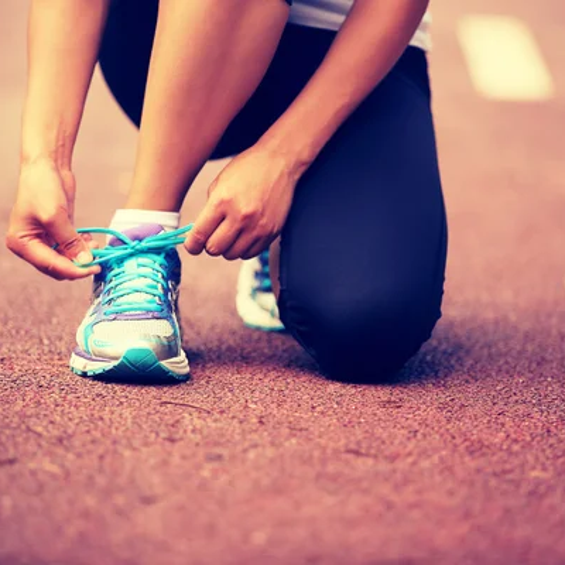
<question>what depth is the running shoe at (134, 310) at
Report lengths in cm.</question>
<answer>About 148.8 cm.</answer>
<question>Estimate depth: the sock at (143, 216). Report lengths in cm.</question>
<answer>About 153.1 cm.</answer>
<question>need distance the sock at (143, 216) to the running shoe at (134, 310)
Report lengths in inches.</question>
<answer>About 3.8 in.</answer>
